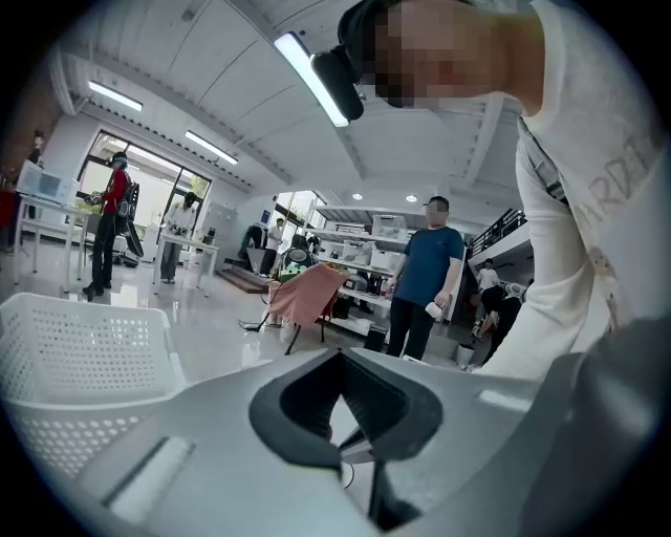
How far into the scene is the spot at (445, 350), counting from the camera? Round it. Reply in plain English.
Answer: 7 feet or so.
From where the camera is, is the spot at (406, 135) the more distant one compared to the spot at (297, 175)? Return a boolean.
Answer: false
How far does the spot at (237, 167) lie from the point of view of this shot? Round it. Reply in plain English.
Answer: 11 feet from the camera.
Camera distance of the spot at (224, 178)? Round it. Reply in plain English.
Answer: Somewhere near 11 feet.
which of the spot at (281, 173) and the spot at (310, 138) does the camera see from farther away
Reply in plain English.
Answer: The spot at (281, 173), by depth.
